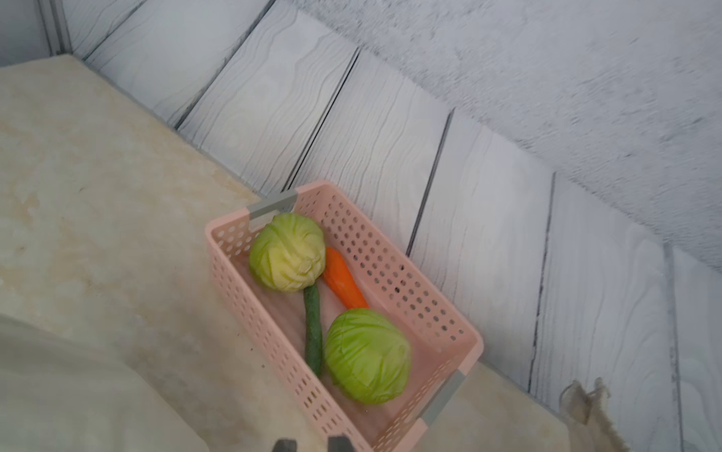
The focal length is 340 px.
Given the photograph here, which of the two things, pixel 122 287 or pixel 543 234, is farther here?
pixel 543 234

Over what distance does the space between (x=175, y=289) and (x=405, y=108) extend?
0.412m

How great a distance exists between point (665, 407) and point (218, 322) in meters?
0.623

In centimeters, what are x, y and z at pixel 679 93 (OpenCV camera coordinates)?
(39.6, -15.4, 51.1)

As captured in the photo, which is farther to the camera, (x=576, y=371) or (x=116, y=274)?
(x=576, y=371)

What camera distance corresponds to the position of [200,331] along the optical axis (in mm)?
355

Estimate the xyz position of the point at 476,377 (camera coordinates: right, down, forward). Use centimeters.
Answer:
(15.1, 19.2, 47.8)

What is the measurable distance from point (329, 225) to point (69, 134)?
40.1 centimetres

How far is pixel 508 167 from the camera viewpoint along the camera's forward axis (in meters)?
0.580

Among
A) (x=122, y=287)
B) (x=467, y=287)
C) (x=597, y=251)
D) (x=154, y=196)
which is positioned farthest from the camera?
(x=597, y=251)

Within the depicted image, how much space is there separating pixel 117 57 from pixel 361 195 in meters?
0.471

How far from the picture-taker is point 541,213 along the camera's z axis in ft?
1.901

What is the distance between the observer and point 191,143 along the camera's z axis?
0.534m

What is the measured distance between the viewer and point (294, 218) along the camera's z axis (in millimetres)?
403

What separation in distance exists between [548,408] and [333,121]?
0.487m

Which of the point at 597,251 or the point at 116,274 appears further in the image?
the point at 597,251

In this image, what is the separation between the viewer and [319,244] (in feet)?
1.290

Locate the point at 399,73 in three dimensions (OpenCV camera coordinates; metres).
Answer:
(0.054, -0.218, 0.557)

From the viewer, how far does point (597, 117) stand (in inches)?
21.88

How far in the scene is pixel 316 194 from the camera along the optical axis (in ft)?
1.501

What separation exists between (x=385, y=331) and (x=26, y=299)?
14.64 inches

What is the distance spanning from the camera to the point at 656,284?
2.010 feet

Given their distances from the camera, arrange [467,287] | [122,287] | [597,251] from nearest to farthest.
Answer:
[122,287]
[467,287]
[597,251]
